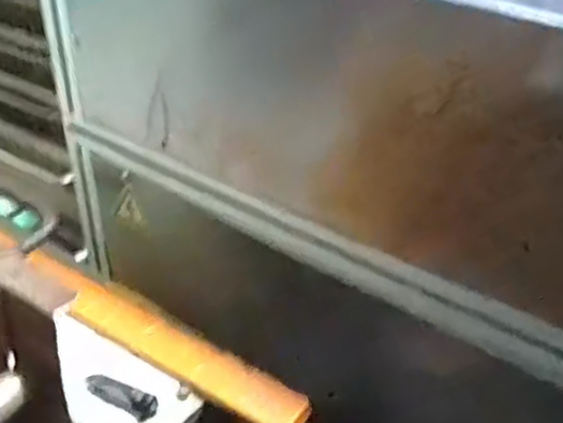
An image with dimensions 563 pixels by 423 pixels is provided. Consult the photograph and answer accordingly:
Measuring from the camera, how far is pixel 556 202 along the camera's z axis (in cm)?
39.1

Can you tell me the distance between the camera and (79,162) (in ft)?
2.091

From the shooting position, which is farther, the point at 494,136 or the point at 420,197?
the point at 420,197

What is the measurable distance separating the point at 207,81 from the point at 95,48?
9.6cm

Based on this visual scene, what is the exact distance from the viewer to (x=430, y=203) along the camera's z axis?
45.1cm

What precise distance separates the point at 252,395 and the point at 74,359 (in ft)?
0.413

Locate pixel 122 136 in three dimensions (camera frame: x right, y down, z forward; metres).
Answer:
(-0.124, -0.058, 0.578)

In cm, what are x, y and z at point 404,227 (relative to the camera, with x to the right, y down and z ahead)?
(7.6, 1.0, 46.4)

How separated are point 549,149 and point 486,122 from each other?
4.1 centimetres

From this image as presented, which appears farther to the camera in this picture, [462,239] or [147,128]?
[147,128]

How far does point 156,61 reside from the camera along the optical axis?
521 mm

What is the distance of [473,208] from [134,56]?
10.21 inches

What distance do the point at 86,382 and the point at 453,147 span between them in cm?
27.8

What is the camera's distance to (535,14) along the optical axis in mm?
347

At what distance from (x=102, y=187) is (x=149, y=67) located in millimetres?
153

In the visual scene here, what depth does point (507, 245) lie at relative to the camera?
1.381ft

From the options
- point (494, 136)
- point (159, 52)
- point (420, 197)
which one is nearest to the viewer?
point (494, 136)

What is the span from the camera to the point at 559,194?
388mm

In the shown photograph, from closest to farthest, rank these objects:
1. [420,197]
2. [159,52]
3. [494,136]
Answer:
[494,136] → [420,197] → [159,52]

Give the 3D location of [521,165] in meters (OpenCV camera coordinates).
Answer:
(0.128, -0.024, 0.401)

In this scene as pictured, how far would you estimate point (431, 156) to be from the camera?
0.443 meters

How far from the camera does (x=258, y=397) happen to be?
0.467 m

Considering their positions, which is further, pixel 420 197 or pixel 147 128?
pixel 147 128
